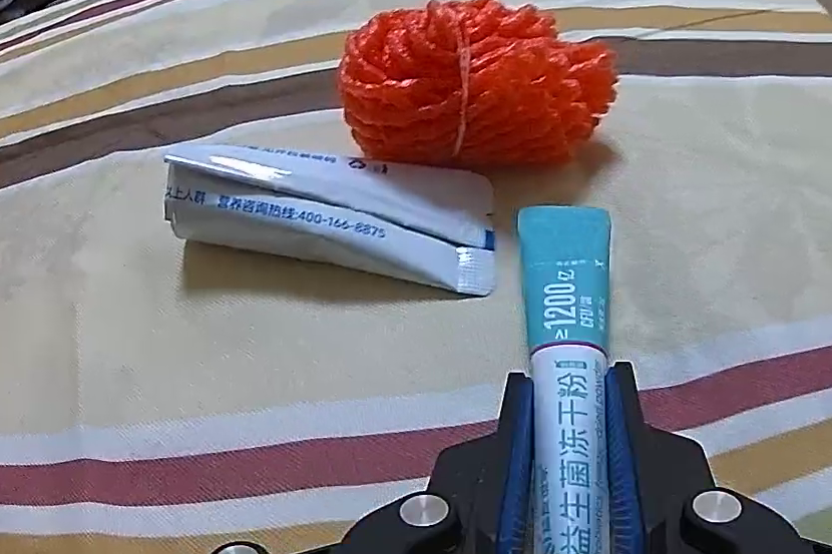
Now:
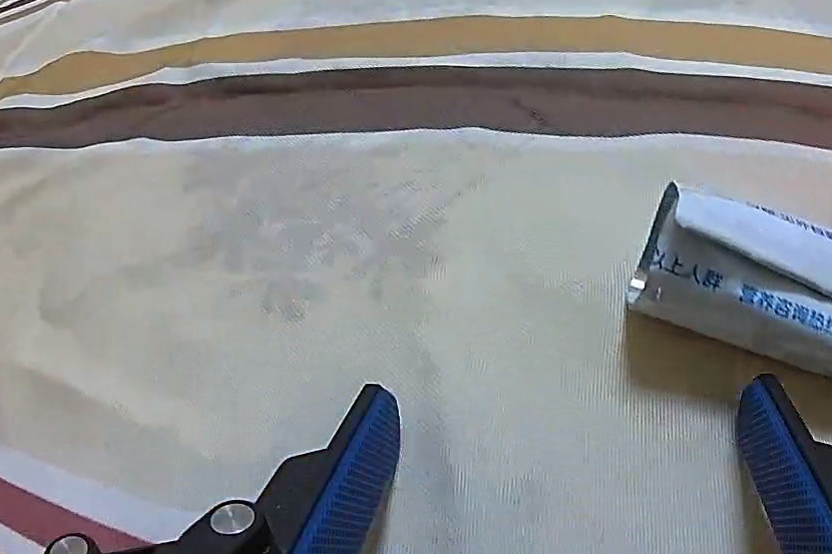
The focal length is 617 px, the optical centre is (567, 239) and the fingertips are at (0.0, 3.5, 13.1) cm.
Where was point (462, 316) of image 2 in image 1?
[97, 273]
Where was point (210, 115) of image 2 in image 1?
out of view
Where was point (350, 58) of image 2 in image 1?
[54, 124]
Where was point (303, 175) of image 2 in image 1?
[16, 210]
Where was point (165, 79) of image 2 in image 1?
out of view
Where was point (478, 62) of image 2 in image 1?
[132, 107]
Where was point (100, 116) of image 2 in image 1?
out of view
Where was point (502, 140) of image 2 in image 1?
[134, 156]
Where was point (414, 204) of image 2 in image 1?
[77, 211]
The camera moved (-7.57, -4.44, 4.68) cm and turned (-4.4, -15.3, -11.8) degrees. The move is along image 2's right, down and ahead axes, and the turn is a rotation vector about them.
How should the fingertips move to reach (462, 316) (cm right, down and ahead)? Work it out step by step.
Same point in image 1: (97, 273)
Lens distortion: too large to triangulate
Estimated depth ≈ 13.3 cm
Right of the camera = (x - centre x) × depth / focal length = (462 - 567) × 13.3 / 617 = -2.3 cm
Down from the camera = (y - centre y) × depth / focal length = (316 - 239) × 13.3 / 617 = 1.7 cm
From the fingertips = (right, down, depth) - fingertips = (-2.3, 1.7, 13.3) - (0.0, 3.5, 13.1) = (-2.3, -1.8, 0.2) cm
Between the fingers? maybe
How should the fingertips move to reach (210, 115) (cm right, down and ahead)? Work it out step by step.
Same point in image 1: out of view, so can't triangulate
Estimated depth ≈ 17.5 cm
Right of the camera ≈ -11.8 cm
Down from the camera ≈ -4.1 cm
From the fingertips = (right, down, depth) - fingertips = (-11.8, -4.1, 17.5) - (0.0, 3.5, 13.1) = (-11.8, -7.6, 4.4) cm
Between the fingers? no
